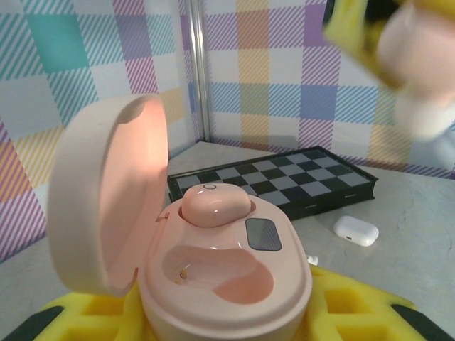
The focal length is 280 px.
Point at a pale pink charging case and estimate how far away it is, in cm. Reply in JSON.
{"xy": [87, 234], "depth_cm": 4.5}
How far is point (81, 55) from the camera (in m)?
0.52
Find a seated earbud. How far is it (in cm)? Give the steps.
Location: (210, 205)
Edges: (181, 207), (251, 203)
Size in the image = sqrt((251 - 181)**2 + (207 - 203)**2) = 70 px
True size ~ 2.1 cm
Depth = focal length * true size / size in the image = 280 * 2.1 / 70 = 8.4 cm
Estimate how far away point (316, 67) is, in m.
0.68
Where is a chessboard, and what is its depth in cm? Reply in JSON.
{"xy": [308, 181], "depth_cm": 50.6}
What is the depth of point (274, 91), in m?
0.75
